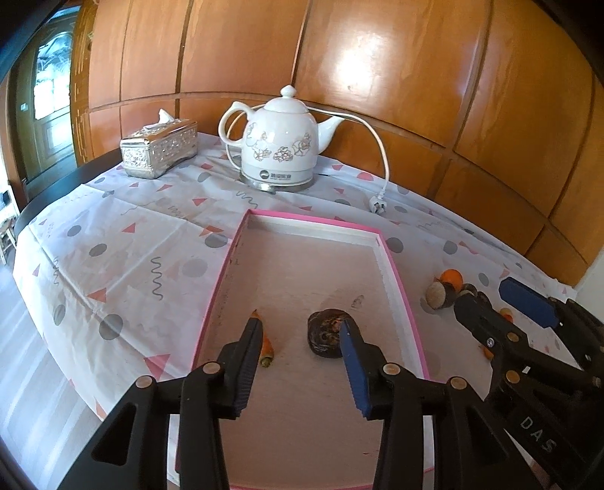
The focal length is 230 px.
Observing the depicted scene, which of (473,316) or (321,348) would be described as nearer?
(473,316)

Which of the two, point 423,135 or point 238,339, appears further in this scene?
point 423,135

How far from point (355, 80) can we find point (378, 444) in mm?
591

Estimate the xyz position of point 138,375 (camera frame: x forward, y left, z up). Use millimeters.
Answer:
(144, 137, -95)

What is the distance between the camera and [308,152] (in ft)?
1.23

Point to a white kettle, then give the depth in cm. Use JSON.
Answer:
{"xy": [279, 143], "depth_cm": 34.9}

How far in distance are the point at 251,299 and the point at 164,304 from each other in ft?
0.30

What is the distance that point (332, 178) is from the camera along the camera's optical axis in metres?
0.49

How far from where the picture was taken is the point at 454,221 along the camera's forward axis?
1.528 feet

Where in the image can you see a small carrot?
(266, 349)

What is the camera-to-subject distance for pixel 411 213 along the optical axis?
0.45 m

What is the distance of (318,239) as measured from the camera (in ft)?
1.03

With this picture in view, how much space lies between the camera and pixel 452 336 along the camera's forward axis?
0.765 ft

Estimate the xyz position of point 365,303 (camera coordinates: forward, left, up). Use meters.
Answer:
(0.245, -0.071, -0.045)

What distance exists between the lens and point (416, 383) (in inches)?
2.54

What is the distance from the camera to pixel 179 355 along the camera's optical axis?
0.555 feet

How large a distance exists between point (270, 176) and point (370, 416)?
394 millimetres

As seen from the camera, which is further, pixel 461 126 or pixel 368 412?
pixel 461 126

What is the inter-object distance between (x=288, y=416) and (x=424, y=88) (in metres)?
0.58

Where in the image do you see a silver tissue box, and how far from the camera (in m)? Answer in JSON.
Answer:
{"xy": [161, 151], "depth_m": 0.379}

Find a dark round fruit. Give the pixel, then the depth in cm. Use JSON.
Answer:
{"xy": [327, 332], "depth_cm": 18.6}

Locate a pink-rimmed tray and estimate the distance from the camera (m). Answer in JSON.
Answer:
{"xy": [389, 264], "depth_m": 0.268}
